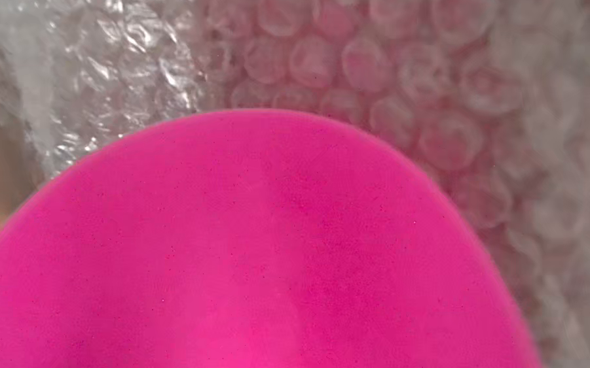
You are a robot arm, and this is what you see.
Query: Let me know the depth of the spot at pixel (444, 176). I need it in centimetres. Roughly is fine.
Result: Depth: 8 centimetres.
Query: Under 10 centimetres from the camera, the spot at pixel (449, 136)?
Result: Yes
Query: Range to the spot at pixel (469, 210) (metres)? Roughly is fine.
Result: Approximately 0.08 metres.
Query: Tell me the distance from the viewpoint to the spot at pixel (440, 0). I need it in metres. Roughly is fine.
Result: 0.07 metres or so.
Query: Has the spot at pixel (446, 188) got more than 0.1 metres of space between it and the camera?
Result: No
